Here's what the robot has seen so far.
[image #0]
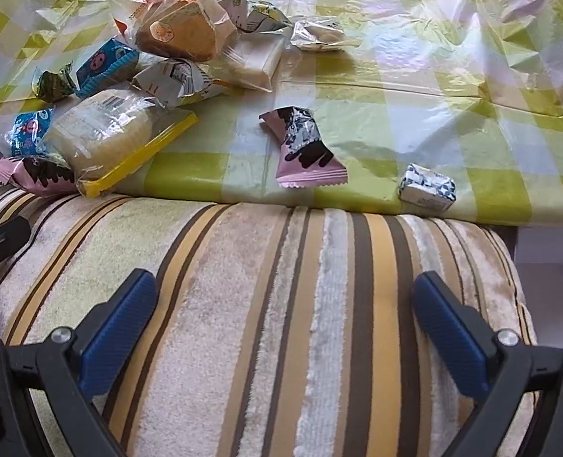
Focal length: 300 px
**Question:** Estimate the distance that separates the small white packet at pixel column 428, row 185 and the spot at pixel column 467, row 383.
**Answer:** 5.0 in

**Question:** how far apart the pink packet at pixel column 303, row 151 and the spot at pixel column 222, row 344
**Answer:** 4.1 in

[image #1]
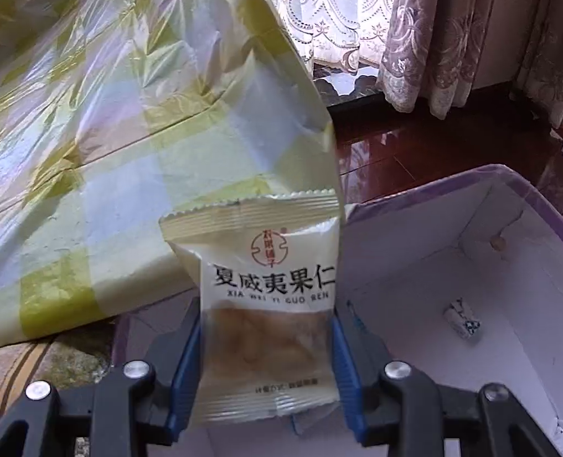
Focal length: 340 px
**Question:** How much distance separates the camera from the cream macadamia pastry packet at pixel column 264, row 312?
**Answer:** 4.1 in

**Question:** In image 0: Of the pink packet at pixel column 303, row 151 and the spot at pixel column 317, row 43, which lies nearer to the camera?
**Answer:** the pink packet at pixel column 303, row 151

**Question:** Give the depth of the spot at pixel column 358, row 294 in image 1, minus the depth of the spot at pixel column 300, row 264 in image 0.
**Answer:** 6.9 in

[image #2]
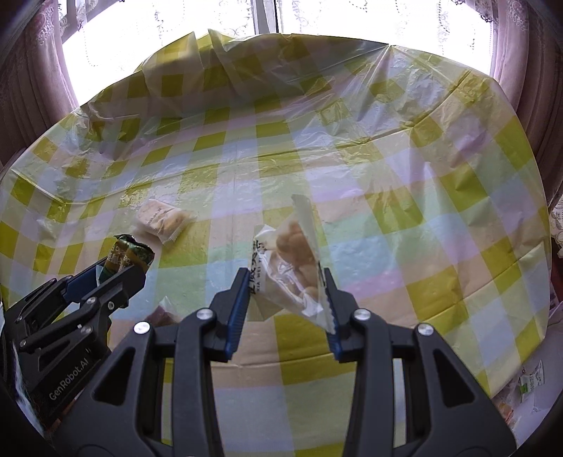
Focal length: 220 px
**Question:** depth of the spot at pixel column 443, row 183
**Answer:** 8.5 in

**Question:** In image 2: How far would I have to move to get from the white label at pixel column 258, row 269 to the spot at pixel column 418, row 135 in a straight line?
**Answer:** 11.7 in

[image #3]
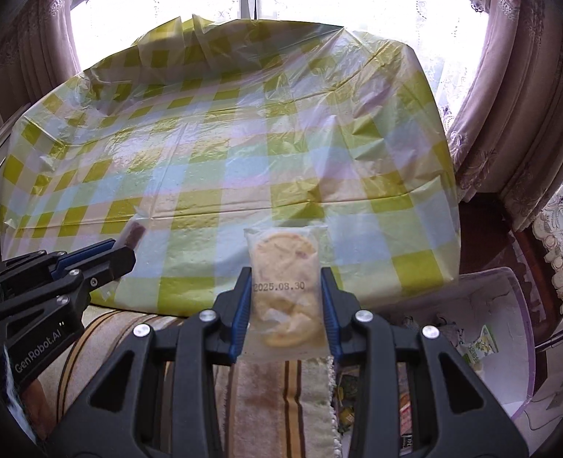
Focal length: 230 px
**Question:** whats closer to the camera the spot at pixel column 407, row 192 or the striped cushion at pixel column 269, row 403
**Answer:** the striped cushion at pixel column 269, row 403

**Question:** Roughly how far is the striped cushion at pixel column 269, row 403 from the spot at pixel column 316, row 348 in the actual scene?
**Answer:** 2.1 in

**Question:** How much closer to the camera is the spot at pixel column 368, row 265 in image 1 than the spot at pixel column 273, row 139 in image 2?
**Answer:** 2.2 in

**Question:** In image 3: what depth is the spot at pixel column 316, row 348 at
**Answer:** 4.0 in

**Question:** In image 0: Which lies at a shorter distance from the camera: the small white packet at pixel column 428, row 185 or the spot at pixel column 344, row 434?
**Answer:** the spot at pixel column 344, row 434

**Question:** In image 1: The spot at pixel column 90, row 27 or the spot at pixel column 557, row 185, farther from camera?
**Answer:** the spot at pixel column 557, row 185

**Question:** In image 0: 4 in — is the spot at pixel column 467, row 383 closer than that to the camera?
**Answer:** yep

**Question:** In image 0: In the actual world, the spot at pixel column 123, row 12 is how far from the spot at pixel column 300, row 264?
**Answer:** 9.8 in

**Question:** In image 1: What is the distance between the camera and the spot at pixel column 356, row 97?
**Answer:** 43.1 in

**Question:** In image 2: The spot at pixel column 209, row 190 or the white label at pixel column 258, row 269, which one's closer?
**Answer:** the white label at pixel column 258, row 269

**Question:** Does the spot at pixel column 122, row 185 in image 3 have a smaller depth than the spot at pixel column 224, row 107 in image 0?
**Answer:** nope

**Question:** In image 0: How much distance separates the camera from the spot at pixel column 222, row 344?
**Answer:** 4.0 in

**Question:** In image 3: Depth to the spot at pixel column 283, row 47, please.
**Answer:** 17.4 in

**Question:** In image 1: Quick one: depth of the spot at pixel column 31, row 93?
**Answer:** 12.1 in

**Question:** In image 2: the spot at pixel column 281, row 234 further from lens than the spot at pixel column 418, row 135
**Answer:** nope

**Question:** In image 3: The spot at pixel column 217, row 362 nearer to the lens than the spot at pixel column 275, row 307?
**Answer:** yep

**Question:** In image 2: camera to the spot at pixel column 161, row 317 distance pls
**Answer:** 5.7 in

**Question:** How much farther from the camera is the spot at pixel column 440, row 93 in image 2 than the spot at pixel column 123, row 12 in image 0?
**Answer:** 1.7 in

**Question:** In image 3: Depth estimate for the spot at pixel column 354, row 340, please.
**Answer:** 2.8 in

